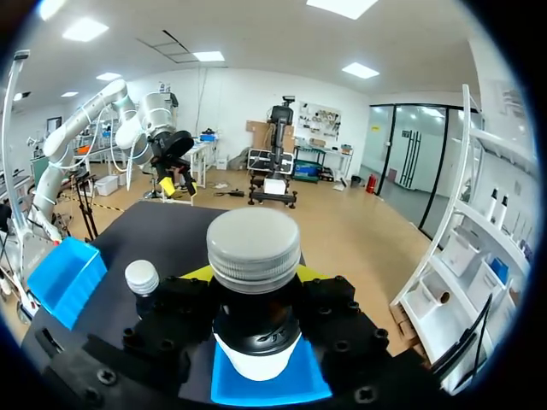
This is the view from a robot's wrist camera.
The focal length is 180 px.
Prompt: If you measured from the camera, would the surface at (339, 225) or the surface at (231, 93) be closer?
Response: the surface at (339, 225)

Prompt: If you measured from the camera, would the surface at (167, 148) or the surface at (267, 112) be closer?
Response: the surface at (167, 148)

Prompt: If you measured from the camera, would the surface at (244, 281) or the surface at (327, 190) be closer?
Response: the surface at (244, 281)

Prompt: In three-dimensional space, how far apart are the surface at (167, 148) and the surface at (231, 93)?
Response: 13.4 ft

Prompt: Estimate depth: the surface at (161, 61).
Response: 8.5 ft

